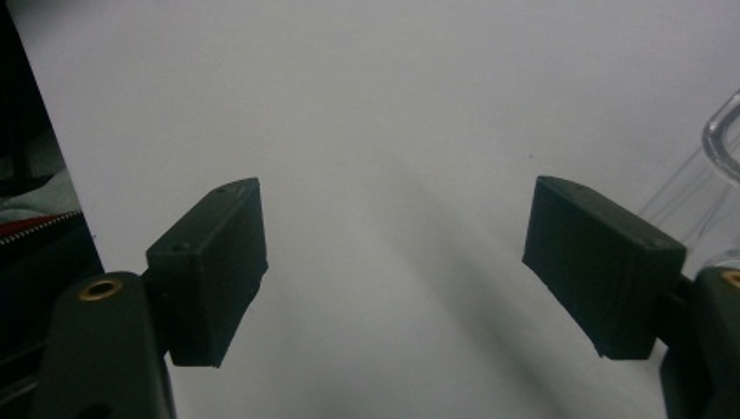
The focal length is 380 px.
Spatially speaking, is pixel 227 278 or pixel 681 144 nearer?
pixel 227 278

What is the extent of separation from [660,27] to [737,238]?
0.328 ft

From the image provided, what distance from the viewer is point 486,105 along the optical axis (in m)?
0.174

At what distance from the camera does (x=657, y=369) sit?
0.382 ft

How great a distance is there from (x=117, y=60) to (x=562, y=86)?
0.289 metres

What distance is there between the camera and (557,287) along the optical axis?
0.302 feet

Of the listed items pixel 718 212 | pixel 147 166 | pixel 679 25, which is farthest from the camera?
pixel 147 166

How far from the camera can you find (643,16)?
0.563 ft

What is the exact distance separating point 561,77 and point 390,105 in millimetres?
79

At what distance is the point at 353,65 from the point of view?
8.12 inches

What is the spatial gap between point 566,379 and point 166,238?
0.124m

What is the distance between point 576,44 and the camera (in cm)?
17.5

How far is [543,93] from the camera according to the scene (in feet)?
0.553

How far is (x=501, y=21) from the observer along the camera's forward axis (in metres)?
0.192

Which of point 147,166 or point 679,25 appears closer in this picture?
point 679,25

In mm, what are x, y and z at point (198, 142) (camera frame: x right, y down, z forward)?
(-96, -38, 213)

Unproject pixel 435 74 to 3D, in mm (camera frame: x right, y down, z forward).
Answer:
(33, -68, 189)
